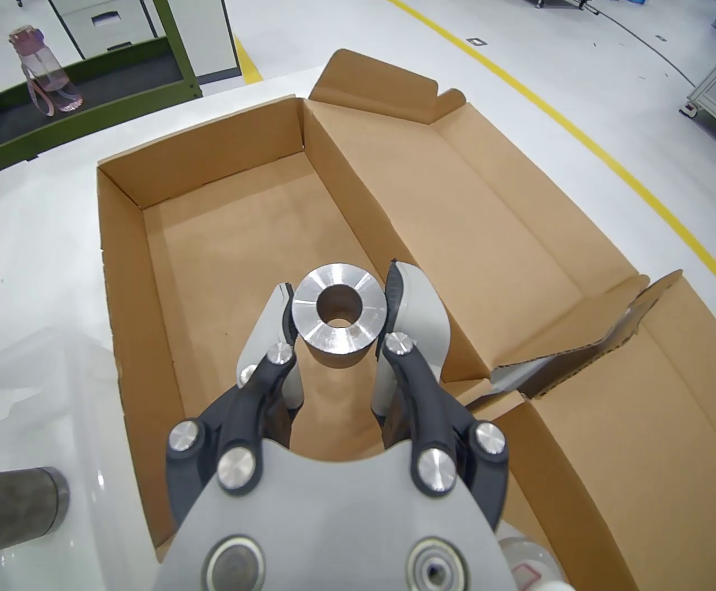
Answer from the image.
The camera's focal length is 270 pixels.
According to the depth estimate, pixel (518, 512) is 7.2 inches from the camera.
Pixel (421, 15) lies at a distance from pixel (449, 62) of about 30.4 inches.
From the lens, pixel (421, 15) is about 75.4 inches away.
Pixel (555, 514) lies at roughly 6.4 inches from the camera.
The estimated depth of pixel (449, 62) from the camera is 62.3 inches.
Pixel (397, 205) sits 8.7 inches from the camera.
